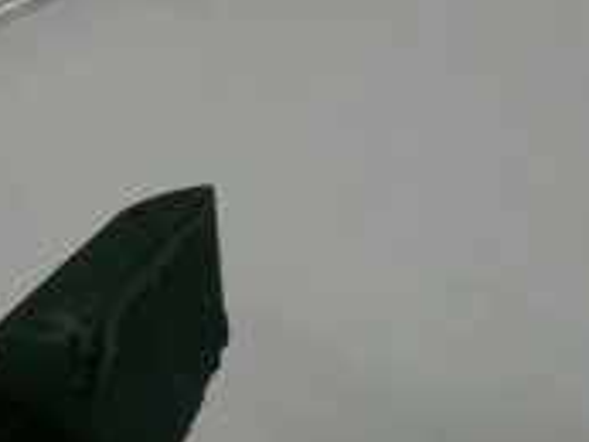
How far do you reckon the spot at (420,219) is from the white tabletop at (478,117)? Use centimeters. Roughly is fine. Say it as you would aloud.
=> six centimetres
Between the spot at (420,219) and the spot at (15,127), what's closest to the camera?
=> the spot at (420,219)
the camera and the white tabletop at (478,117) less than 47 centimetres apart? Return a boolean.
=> true
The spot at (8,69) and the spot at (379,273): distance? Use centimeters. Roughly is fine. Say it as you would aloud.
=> eighteen centimetres
